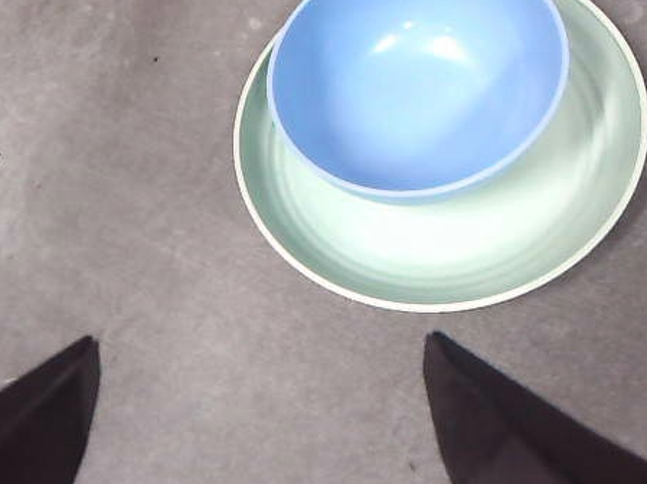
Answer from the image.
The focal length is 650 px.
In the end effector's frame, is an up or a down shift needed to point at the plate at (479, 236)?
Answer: Down
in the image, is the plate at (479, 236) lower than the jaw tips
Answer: No
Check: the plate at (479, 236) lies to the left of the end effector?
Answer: No
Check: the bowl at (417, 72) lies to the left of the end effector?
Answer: No
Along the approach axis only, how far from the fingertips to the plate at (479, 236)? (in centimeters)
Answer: About 18.5 cm
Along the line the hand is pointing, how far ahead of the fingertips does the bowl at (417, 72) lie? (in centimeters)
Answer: About 26.1 cm
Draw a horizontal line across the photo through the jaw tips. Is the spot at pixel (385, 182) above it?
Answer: Yes
